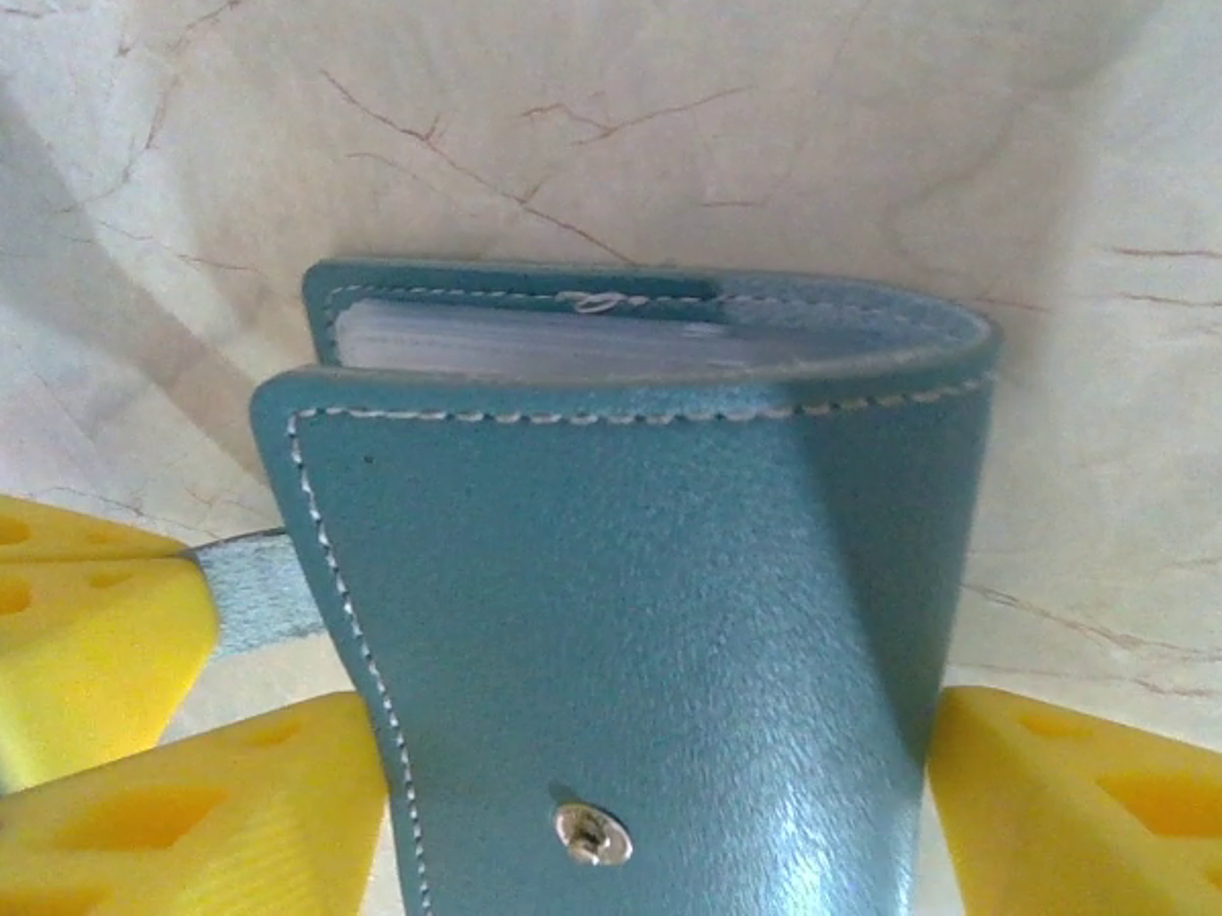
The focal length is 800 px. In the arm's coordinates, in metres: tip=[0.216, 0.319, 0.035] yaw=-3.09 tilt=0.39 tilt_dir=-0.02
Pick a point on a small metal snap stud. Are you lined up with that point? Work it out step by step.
Small metal snap stud: pixel (594, 831)
Where the gripper would land: (656, 731)
Gap right in the picture ~ -0.002 m
Gap up in the picture ~ -0.006 m
Picture right, in the arm's axes = (cos(yaw), sin(yaw)) = (cos(-3.09), sin(-3.09)) = (-0.999, -0.052)
Picture up, in the arm's axes = (-sin(yaw), cos(yaw)) = (0.052, -0.999)
Move = gap right * picture right + gap up * picture up = -0.002 * (-0.999, -0.052) + (-0.006) * (0.052, -0.999) = (0.002, 0.006) m
Target = tip + move = (0.216, 0.319) + (0.002, 0.006) = (0.218, 0.325) m
Length of the move = sqrt(0.002**2 + 0.006**2) = 0.006 m
Lined up (within 0.02 m)? 0.006 < 0.02, so yes
